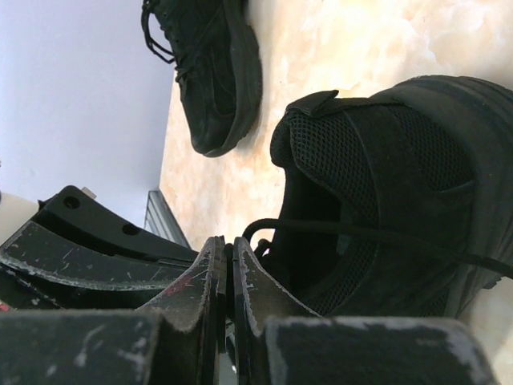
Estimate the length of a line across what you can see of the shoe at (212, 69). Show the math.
Actual size ≈ 9.5 cm
Edge pixels: (175, 79), (259, 57)
Apparent size = sqrt((259 - 175)^2 + (79 - 57)^2) = 87 px
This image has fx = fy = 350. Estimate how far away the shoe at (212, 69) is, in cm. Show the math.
Depth = focal length * actual size / apparent size = 350 * 9.5 / 87 = 38.2 cm
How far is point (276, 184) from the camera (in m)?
0.35
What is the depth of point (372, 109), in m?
0.14
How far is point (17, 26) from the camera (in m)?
0.57
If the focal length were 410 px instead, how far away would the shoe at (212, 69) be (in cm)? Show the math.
Depth = focal length * actual size / apparent size = 410 * 9.5 / 87 = 44.8 cm
